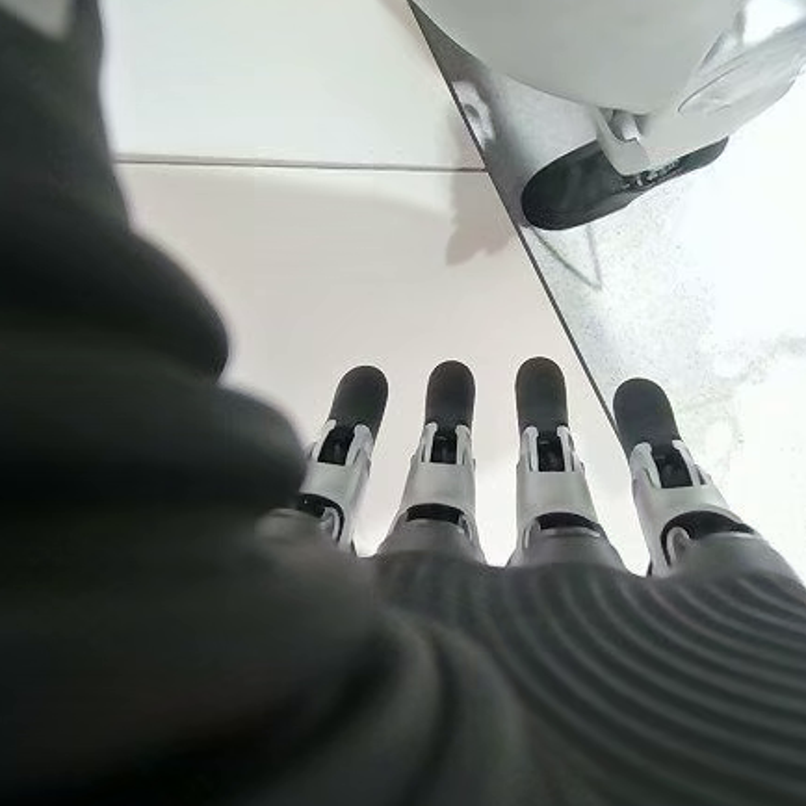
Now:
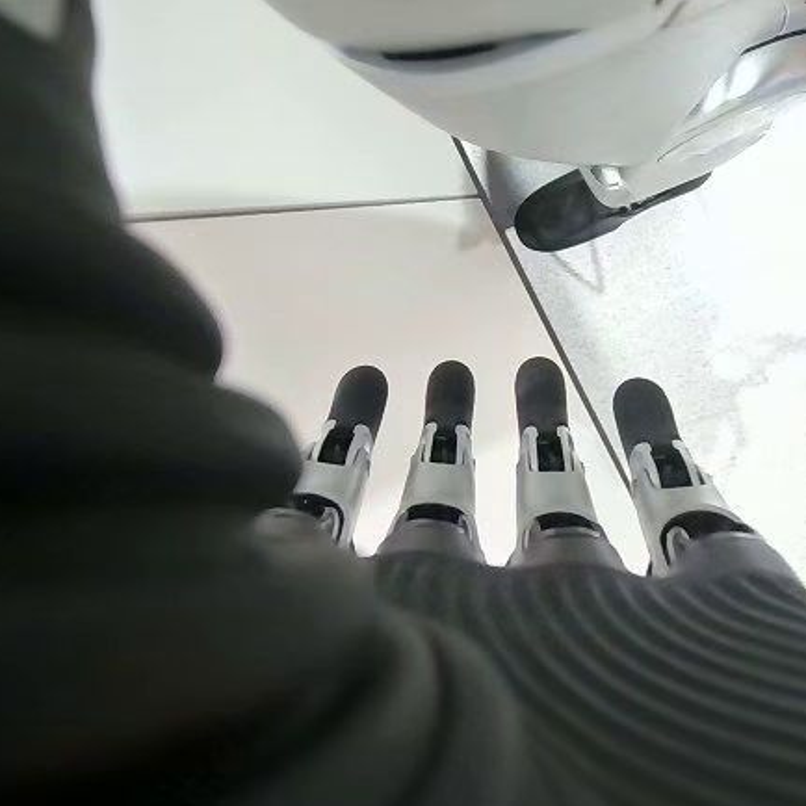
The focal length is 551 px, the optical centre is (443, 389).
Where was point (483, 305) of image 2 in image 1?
[489, 280]
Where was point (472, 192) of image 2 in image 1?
[479, 165]
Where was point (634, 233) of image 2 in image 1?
[644, 211]
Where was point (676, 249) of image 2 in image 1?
[686, 227]
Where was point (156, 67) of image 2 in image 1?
[148, 14]
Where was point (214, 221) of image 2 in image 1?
[209, 177]
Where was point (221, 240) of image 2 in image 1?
[217, 197]
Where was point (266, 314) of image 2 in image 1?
[264, 276]
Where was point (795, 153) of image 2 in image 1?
out of view
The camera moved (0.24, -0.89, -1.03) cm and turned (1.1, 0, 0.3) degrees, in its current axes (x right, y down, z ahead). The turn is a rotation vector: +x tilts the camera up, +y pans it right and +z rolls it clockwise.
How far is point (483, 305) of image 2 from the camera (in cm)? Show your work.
Same point in image 1: (489, 280)
Lens distortion: small
Without the rotation = (489, 280) rotated by (-1.1, 0, -0.3) degrees = (488, 291)
Shift in y = 291 − 305 = -14 px
Pixels from centre = 291 − 389 = -98 px
Depth = (focal length × move down − pixels from centre × move ahead) / shift = (551 × (-0.89) − (-98) × (-1.03)) / (-14) = (-490.39 − 100.94) / (-14) = -591.33 / (-14) = 42.2 cm
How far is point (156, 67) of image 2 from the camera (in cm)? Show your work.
Same point in image 1: (148, 14)
Lens distortion: small
Without the rotation = (148, 14) rotated by (-1.1, 0, -0.3) degrees = (150, 31)
Shift in y = 31 − 67 = -36 px
Pixels from centre = 31 − 389 = -358 px
Depth = (focal length × move down − pixels from centre × move ahead) / shift = (551 × (-0.89) − (-358) × (-1.03)) / (-36) = (-490.39 − 368.74) / (-36) = -859.13 / (-36) = 23.9 cm
